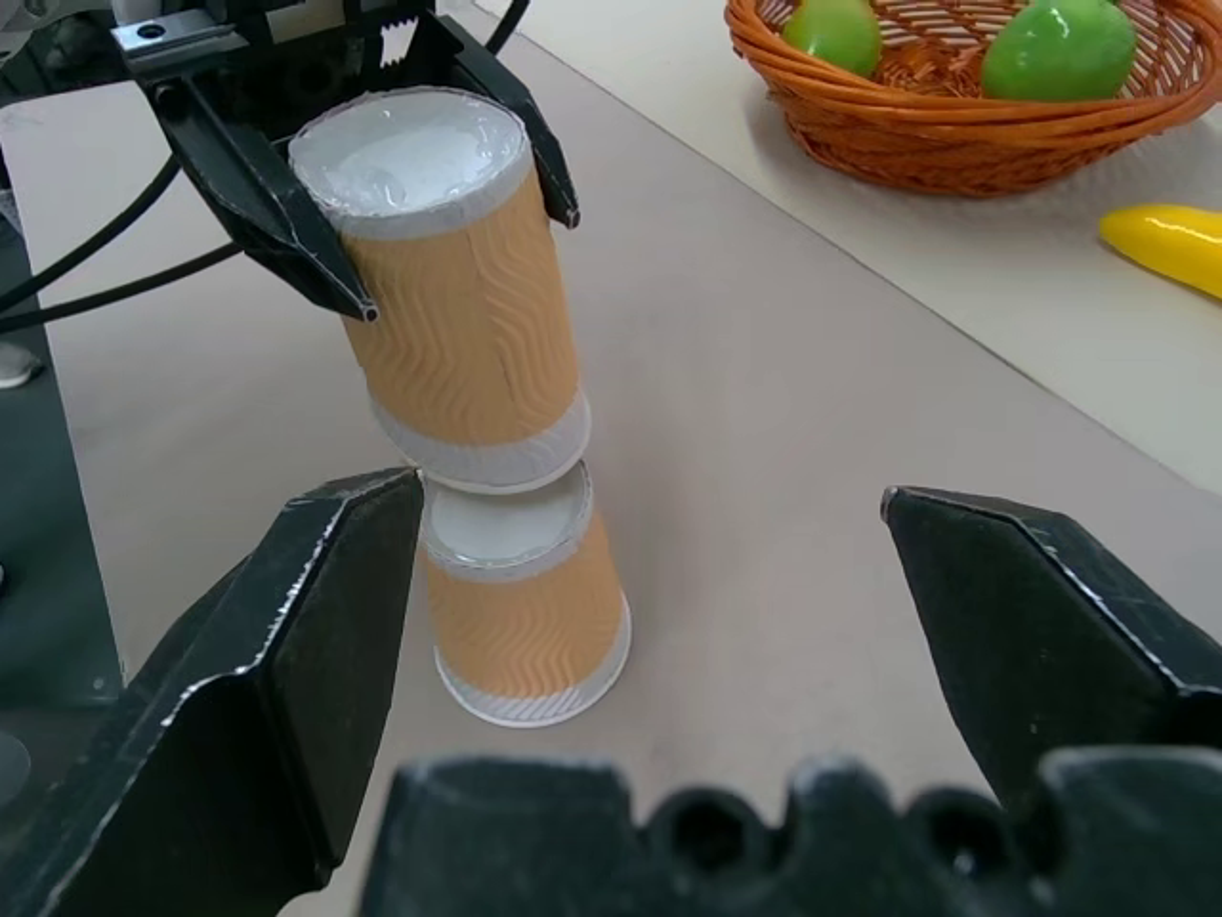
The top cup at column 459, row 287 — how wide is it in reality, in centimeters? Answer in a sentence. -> A grasp on the top cup at column 459, row 287 requires a jaw opening of about 5.1 centimeters.
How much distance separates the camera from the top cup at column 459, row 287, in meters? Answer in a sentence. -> In camera coordinates, the top cup at column 459, row 287 has a depth of 0.159 meters.
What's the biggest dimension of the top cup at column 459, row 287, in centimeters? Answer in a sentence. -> Based on the photo, the length of the top cup at column 459, row 287 is estimated at 9.8 centimeters.
